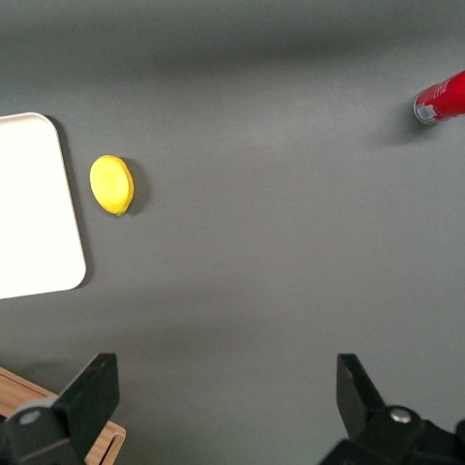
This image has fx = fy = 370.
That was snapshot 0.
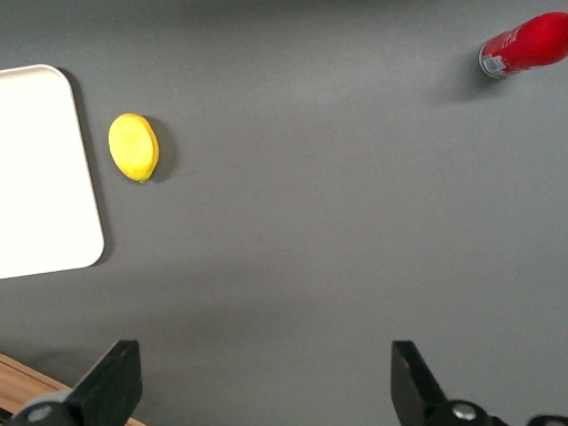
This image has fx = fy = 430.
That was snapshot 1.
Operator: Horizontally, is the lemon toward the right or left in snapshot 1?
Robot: left
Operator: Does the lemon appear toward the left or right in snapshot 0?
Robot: left
